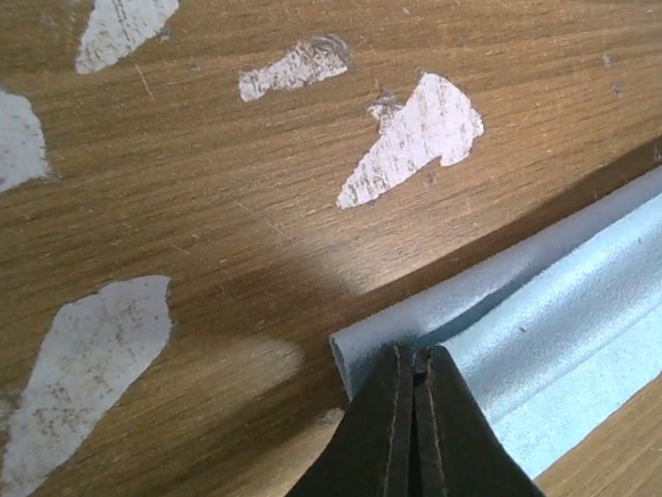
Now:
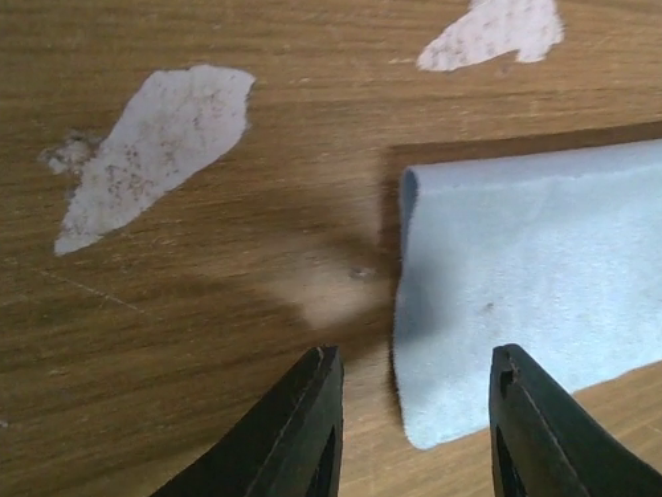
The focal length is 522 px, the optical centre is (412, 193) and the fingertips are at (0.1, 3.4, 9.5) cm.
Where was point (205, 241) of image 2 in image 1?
[158, 443]
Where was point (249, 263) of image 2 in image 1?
[208, 446]
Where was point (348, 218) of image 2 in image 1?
[301, 370]
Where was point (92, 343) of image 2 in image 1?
out of view
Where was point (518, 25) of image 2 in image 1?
[434, 132]
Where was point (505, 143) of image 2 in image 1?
[447, 248]
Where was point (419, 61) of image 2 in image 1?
[338, 202]
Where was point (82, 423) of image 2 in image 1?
out of view
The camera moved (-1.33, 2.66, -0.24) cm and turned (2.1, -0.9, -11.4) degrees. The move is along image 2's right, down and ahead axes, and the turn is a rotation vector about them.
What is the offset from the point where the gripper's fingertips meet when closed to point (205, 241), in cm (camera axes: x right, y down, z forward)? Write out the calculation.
In image 1: (158, 443)
Lens distortion: small
Corrected for the turn = (158, 443) rotated by (-2.1, 0.9, 11.4) degrees = (117, 409)
Disparity in y = 409 - 241 = 168 px
Pixels from centre = 409 - 193 = 216 px
Depth = (focal length × move down - pixels from centre × move ahead) / disparity = (522 × 2.66 - 216 × (-0.24)) / 168 = (1388.52 - (-51.84)) / 168 = 1440.36 / 168 = 8.6 cm
Right of the camera = (x - centre x) × depth / focal length = (205 - 412) × 8.6 / 522 = -3.4 cm
Down from the camera = (y - centre y) × depth / focal length = (241 - 193) × 8.6 / 522 = 0.8 cm
From the fingertips = (right, down, depth) - fingertips = (-3.4, 0.8, 8.6) - (0.1, 3.4, 9.5) = (-3.5, -2.6, -0.9) cm
Between the fingers? no
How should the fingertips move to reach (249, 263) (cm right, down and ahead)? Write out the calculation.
In image 1: (208, 446)
Lens distortion: small
Corrected for the turn = (208, 446) rotated by (-2.1, 0.9, 11.4) degrees = (166, 423)
Disparity in y = 423 - 263 = 160 px
Pixels from centre = 423 - 193 = 230 px
Depth = (focal length × move down - pixels from centre × move ahead) / disparity = (522 × 2.66 - 230 × (-0.24)) / 160 = (1388.52 - (-55.2)) / 160 = 1443.72 / 160 = 9.0 cm
Right of the camera = (x - centre x) × depth / focal length = (249 - 412) × 9.0 / 522 = -2.8 cm
Down from the camera = (y - centre y) × depth / focal length = (263 - 193) × 9.0 / 522 = 1.2 cm
From the fingertips = (right, down, depth) - fingertips = (-2.8, 1.2, 9.0) - (0.1, 3.4, 9.5) = (-2.9, -2.2, -0.5) cm
Between the fingers? no
